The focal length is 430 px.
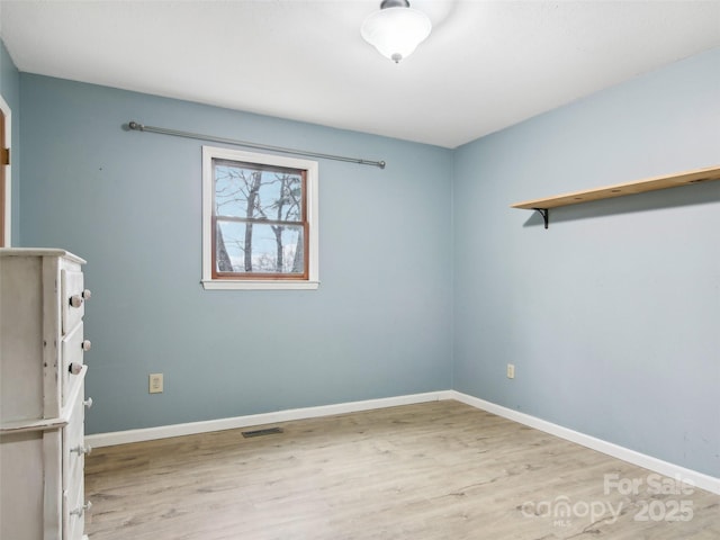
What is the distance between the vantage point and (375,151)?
3893 millimetres

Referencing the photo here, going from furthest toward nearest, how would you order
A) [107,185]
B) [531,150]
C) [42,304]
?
1. [531,150]
2. [107,185]
3. [42,304]

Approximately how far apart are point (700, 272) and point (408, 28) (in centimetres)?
206

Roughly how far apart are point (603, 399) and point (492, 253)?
145cm

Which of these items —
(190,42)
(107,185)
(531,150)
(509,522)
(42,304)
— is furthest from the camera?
(531,150)

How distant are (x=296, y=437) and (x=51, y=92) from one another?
282 cm

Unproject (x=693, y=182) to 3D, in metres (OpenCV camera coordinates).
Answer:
(1.86, -0.49, 2.41)

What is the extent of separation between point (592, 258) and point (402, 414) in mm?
1931

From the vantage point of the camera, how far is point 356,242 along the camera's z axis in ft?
12.4

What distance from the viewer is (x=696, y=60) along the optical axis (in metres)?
2.44

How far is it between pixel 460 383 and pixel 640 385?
1.68 meters

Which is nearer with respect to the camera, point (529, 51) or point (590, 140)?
point (529, 51)

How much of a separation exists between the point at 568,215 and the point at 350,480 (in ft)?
7.73

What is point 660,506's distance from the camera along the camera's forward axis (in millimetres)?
2154

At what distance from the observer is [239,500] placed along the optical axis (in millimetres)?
2201

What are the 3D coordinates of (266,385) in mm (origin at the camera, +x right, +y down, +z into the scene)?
(-739, 908, 3391)

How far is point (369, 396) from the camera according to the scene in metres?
3.80

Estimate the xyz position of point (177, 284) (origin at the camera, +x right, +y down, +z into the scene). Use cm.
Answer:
(-132, 10, 311)

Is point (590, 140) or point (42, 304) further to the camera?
point (590, 140)

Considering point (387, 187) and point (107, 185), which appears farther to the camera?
point (387, 187)

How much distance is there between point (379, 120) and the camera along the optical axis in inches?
140

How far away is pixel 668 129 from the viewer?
256 centimetres

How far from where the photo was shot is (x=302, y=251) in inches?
143
